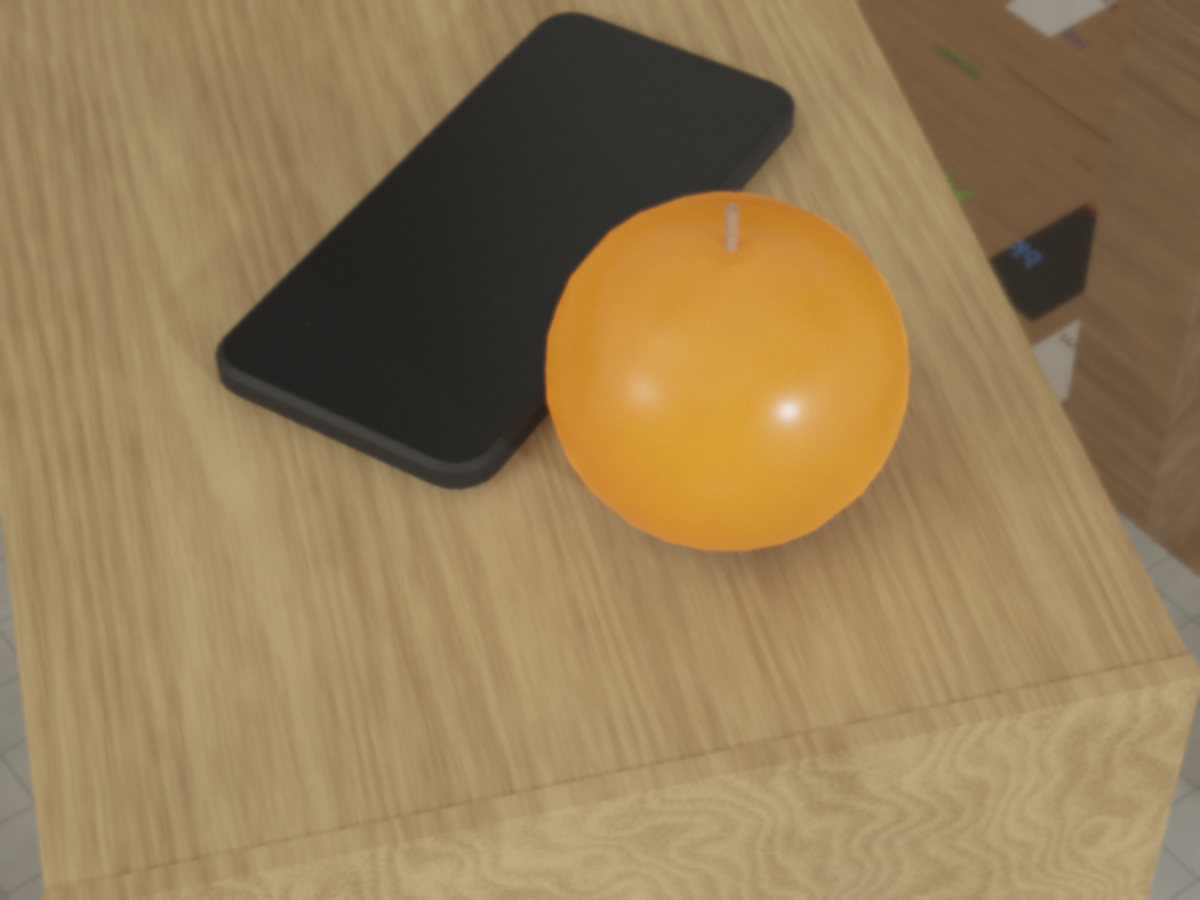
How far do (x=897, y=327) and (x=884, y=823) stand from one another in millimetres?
101

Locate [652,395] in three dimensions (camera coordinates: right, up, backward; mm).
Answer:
(10, 10, -501)

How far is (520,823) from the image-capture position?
50.1cm

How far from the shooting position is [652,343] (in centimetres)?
50.1

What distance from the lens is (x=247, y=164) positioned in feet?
2.073

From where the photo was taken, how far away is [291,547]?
1.797 feet

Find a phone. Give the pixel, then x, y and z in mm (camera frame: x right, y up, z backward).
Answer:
(493, 245), at (-24, 47, -599)

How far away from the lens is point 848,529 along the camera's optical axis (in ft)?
1.801

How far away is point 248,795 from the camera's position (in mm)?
505

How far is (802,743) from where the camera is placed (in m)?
0.511

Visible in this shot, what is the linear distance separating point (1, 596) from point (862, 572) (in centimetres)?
50.3

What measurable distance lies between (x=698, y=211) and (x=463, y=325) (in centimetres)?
8.2

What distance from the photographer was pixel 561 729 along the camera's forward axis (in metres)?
0.514

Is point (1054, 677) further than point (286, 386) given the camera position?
No

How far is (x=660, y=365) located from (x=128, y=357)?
14.6 centimetres

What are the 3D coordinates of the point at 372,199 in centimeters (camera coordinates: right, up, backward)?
(-5.3, 5.8, -61.0)

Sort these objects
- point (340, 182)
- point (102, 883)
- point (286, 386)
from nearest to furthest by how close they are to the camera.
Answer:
point (102, 883) → point (286, 386) → point (340, 182)
